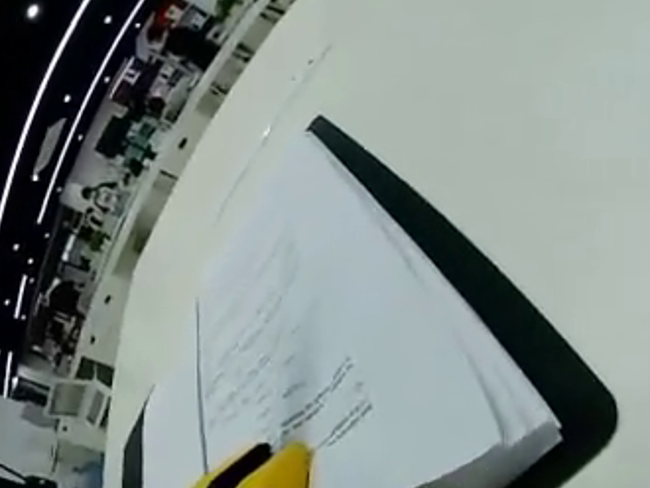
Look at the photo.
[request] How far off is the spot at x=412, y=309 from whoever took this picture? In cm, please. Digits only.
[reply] 14.4
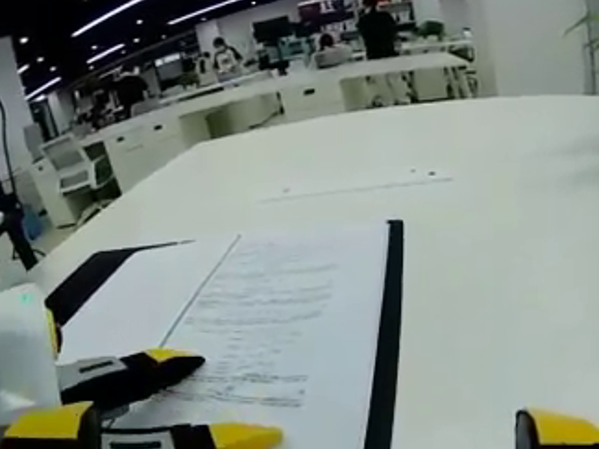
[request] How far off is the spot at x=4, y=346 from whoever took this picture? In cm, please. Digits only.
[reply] 12.7
